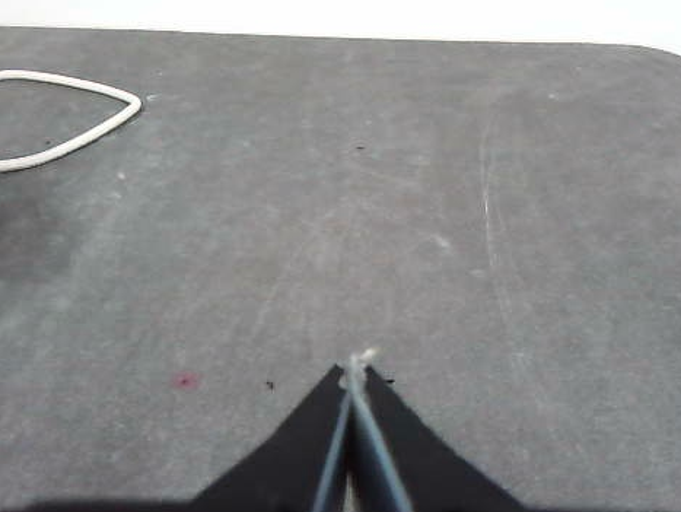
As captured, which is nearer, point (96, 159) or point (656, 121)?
point (96, 159)

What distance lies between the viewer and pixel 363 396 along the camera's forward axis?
0.373 ft

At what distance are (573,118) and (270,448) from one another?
53.3cm

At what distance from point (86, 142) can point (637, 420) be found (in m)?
0.403

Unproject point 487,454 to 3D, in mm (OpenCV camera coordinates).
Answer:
(60, 80, 265)

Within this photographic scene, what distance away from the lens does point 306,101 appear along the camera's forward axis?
574mm

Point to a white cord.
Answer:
(10, 165)

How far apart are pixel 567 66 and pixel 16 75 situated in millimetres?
531

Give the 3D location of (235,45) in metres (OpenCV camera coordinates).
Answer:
(-0.110, -0.221, 0.693)

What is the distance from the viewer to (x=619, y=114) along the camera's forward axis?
0.575 metres

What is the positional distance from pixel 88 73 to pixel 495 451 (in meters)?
0.511

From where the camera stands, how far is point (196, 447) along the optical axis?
0.264 meters

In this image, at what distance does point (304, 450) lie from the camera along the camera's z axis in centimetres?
9.3

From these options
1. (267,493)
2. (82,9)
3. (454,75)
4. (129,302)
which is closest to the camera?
(267,493)

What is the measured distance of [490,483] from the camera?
84 millimetres

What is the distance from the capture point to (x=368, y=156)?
48.7 cm

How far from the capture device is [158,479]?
0.251 metres

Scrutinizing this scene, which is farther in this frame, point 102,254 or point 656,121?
point 656,121
